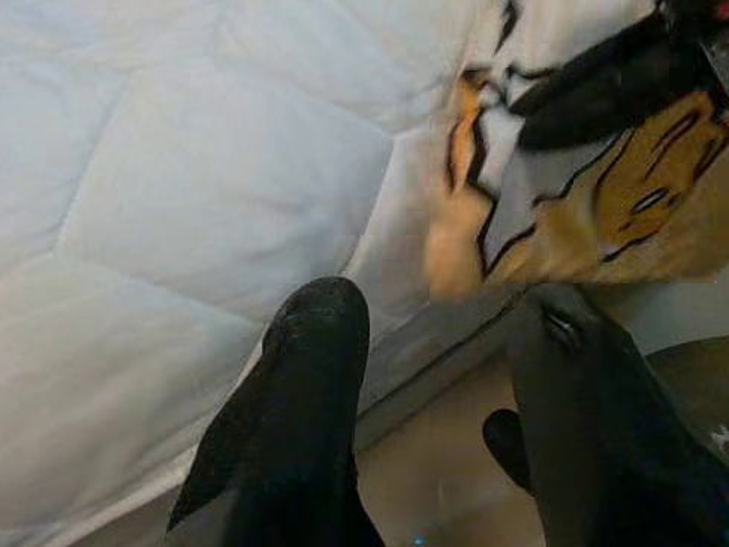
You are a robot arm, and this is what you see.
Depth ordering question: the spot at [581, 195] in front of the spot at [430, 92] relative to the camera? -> no
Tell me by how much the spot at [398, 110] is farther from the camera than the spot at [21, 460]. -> Close to 0.043m.
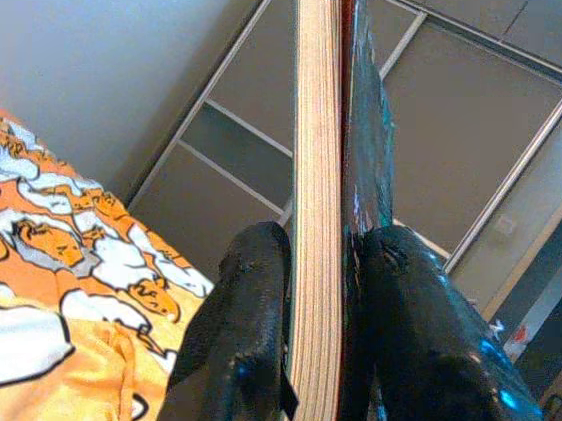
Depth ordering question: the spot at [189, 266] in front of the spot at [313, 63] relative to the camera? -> no
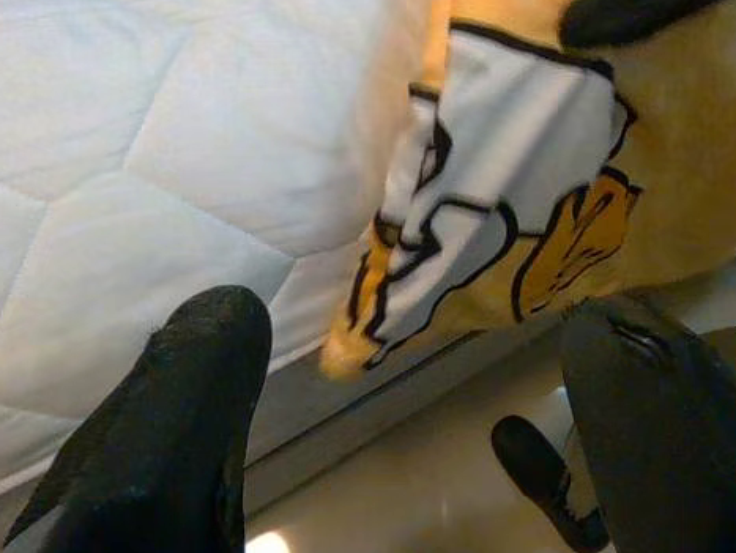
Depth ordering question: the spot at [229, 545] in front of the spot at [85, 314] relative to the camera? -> yes
